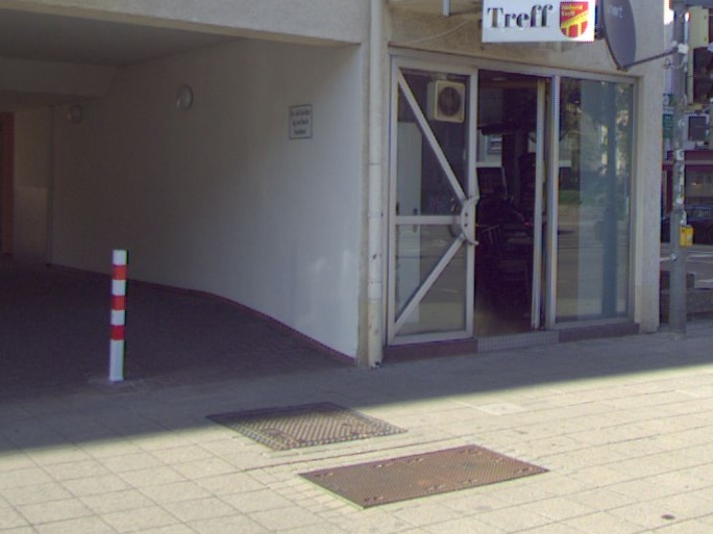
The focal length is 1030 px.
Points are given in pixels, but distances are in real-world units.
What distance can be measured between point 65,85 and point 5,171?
16.6 ft

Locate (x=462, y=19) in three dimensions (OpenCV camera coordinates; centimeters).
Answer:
(95, -213, 911)

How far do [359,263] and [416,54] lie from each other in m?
1.85

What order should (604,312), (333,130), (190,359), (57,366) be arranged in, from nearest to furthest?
(57,366), (190,359), (333,130), (604,312)

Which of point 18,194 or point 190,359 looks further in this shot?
point 18,194

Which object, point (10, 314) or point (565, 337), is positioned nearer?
point (10, 314)

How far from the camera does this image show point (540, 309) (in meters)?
10.2

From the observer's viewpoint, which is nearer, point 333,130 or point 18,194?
point 333,130

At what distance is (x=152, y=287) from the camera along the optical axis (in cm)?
1168

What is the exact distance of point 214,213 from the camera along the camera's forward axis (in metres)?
10.8

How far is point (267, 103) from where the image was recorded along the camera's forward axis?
981 centimetres

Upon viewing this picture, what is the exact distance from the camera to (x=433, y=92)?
912 cm

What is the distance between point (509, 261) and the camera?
12422 mm

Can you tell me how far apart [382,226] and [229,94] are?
2603 millimetres

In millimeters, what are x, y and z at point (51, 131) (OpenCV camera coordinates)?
(-4297, -1853, 14727)

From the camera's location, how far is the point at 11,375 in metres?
7.58

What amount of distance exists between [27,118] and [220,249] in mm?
6177

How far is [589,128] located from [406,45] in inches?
97.9

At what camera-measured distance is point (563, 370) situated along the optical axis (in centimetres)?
844

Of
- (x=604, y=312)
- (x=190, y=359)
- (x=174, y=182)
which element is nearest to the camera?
(x=190, y=359)

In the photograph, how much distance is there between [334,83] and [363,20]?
62cm

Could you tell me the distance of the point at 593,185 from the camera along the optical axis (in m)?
10.4

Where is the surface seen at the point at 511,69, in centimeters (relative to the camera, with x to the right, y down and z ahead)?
(158, -194, 1041)
